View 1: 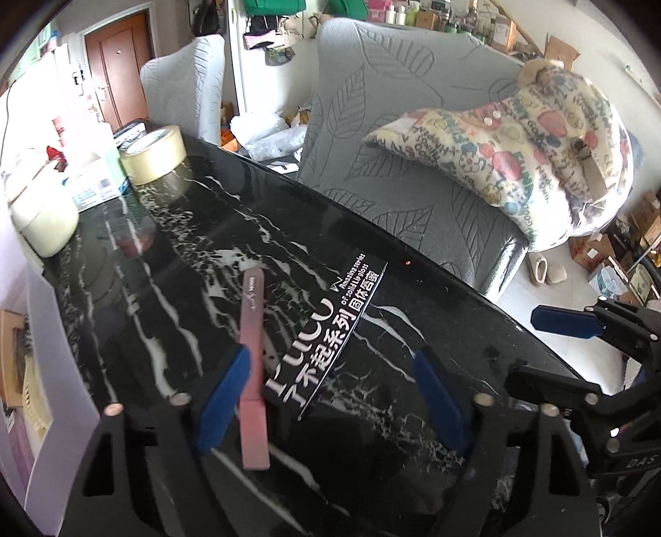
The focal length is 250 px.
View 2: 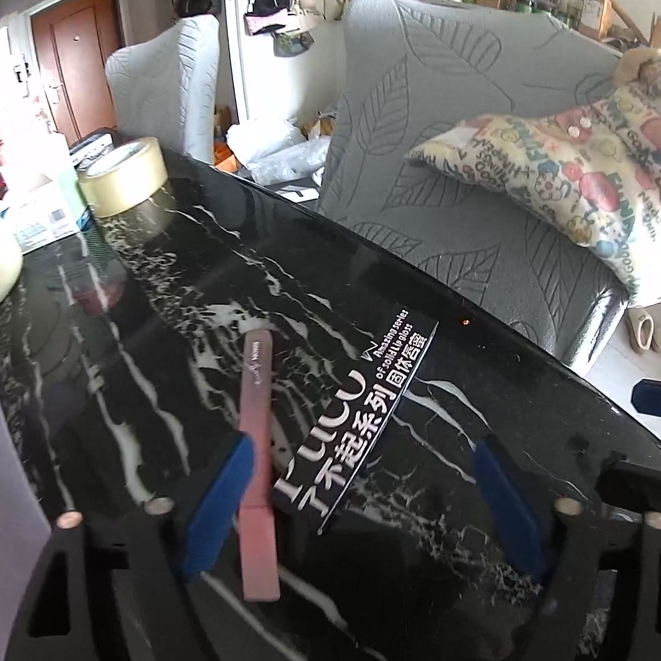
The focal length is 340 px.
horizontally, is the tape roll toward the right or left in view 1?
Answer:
left
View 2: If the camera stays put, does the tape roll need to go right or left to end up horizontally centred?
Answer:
right
